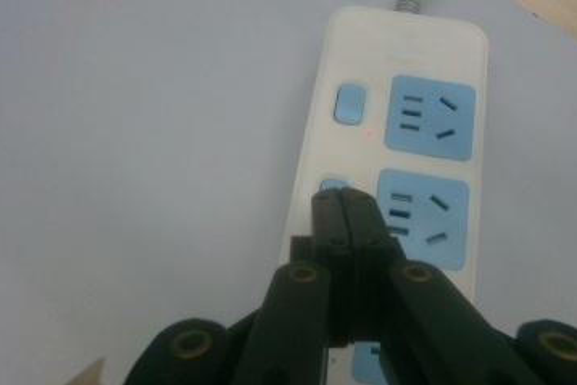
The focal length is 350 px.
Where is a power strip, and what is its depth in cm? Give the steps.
Location: (394, 144)
Opposite edges: (307, 129), (481, 163)
Apparent size = √((481 - 307)² + (163 - 129)²) = 177 px
Real size ≈ 7.1 cm
Distance from the camera = focal length · real size / apparent size = 350 · 7.1 / 177 = 14.0 cm
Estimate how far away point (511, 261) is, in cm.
15.8
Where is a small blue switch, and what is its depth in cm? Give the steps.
Location: (350, 100)
Opposite edges: (337, 102), (363, 106)
Apparent size = √((363 - 337)² + (106 - 102)²) = 26 px
Real size ≈ 1.1 cm
Distance from the camera = focal length · real size / apparent size = 350 · 1.1 / 26 = 14.8 cm
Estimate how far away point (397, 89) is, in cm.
14.8
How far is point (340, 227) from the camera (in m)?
0.09
